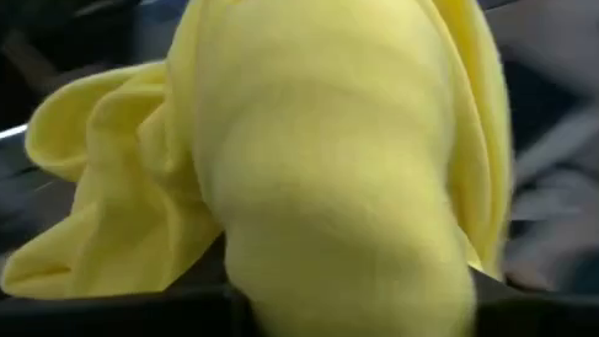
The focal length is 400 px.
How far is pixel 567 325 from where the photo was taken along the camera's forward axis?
0.038m

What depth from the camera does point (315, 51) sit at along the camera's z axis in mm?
67

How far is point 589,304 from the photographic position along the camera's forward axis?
38mm

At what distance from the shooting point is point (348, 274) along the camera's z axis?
5.7 centimetres

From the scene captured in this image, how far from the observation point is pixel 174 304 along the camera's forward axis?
0.036m

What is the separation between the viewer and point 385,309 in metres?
0.056

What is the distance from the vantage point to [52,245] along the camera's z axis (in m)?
0.113

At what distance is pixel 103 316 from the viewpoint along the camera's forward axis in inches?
1.40
